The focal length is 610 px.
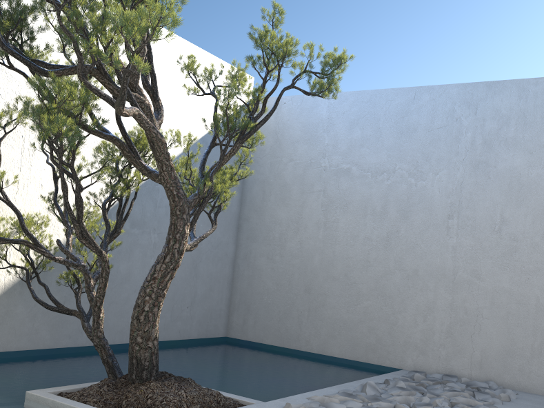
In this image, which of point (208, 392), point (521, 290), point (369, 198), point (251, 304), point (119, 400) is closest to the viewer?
point (119, 400)

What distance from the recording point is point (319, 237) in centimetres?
639

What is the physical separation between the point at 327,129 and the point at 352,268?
151 cm

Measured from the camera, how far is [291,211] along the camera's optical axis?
663 cm

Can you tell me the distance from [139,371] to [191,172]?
1549mm

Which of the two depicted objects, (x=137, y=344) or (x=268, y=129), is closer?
(x=137, y=344)

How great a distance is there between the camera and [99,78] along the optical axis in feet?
11.2

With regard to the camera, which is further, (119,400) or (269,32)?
(269,32)

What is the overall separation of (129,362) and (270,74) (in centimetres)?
198

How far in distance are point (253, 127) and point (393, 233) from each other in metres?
2.57

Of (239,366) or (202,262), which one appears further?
(202,262)

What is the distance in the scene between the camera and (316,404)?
12.4 feet

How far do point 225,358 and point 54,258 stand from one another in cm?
233

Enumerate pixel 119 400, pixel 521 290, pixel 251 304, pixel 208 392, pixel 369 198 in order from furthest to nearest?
pixel 251 304 > pixel 369 198 > pixel 521 290 > pixel 208 392 > pixel 119 400

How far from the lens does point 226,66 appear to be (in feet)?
22.2

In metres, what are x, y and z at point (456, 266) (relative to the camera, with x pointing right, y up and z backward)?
(1.70, -0.57, -5.54)

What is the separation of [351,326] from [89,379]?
9.09 feet

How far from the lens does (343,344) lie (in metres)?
6.06

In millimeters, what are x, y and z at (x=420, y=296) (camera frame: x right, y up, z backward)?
(1404, -877, -5686)

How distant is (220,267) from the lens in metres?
6.76

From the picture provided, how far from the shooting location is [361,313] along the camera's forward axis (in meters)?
6.00

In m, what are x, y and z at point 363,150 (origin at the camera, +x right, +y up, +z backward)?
(0.94, 0.55, -6.25)

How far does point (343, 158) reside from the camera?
6.37 m
